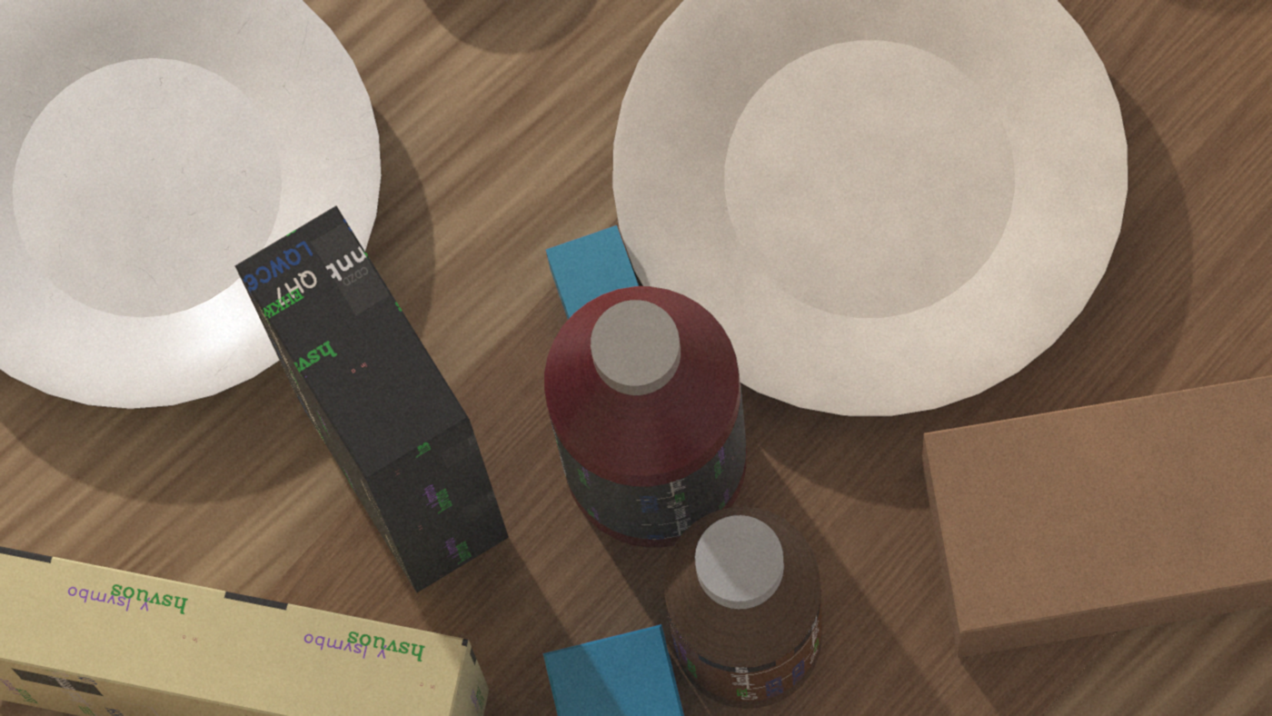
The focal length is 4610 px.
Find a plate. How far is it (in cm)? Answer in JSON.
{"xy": [873, 189], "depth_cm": 173.9}
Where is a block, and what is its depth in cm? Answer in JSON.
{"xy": [590, 268], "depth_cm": 171.2}
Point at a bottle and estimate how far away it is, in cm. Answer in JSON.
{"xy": [647, 413], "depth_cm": 157.9}
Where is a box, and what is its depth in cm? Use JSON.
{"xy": [375, 397], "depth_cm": 154.0}
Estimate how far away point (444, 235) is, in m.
1.75
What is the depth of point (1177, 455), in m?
1.66
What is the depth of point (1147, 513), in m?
1.66
